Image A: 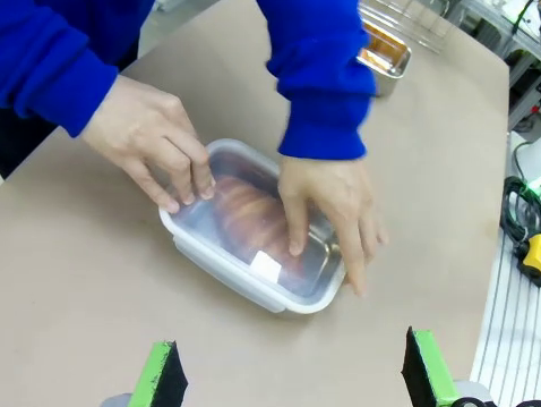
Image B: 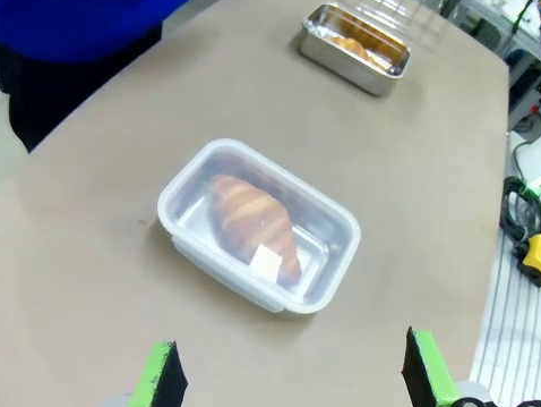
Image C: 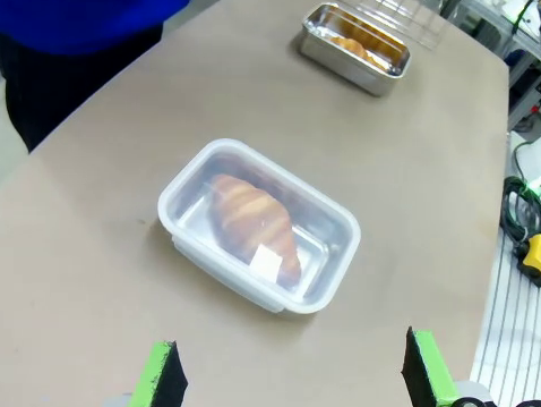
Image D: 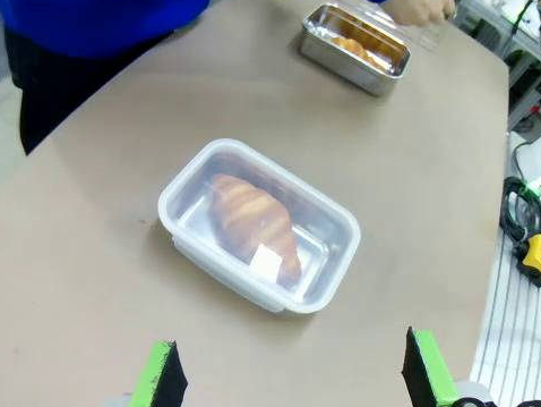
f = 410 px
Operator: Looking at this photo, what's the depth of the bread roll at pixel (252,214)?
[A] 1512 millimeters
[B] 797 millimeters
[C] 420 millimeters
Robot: [C]
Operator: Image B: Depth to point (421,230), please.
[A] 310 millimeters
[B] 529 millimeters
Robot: [B]
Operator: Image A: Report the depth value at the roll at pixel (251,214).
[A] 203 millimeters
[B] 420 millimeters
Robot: [B]
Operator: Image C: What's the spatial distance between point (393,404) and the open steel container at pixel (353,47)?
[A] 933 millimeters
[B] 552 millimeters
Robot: [B]
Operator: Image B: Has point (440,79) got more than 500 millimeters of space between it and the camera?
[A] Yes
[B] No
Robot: [A]
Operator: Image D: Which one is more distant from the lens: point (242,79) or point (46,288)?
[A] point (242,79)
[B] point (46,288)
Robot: [A]
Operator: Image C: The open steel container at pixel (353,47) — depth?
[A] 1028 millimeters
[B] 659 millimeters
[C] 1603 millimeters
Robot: [B]
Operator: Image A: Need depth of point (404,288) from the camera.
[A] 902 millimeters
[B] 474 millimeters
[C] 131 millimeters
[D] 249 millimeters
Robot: [B]
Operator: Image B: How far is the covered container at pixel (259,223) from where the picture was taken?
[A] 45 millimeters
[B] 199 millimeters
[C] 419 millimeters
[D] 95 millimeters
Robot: [C]
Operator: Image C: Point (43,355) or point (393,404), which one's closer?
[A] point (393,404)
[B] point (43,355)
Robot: [B]
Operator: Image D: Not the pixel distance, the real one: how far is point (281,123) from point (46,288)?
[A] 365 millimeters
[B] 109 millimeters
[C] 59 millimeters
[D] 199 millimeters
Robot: [A]
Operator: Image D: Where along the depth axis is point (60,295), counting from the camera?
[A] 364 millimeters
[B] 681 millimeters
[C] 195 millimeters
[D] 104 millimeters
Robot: [A]
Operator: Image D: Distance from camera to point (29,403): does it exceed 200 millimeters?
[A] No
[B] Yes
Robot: [B]
